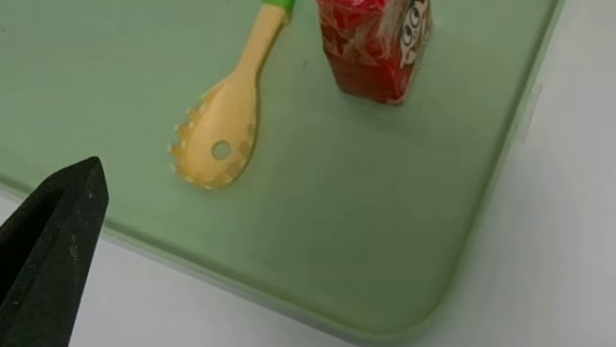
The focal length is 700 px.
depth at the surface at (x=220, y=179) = 13 in
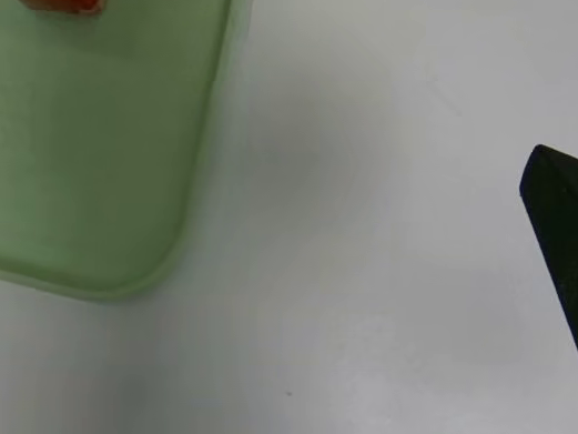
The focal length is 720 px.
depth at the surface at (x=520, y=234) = 11 in
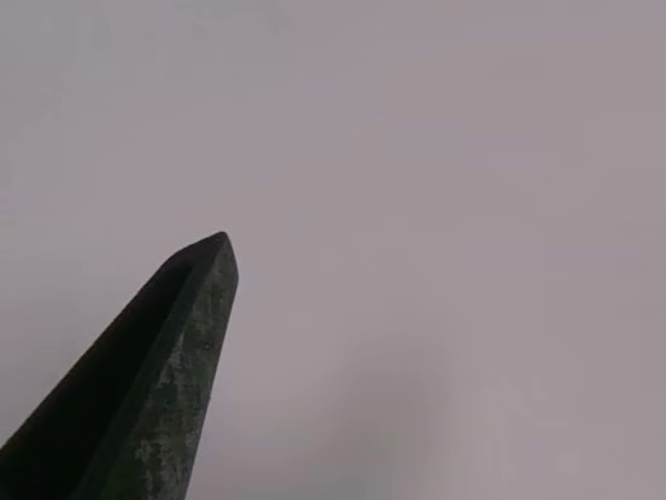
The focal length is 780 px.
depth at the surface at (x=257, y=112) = 14 in
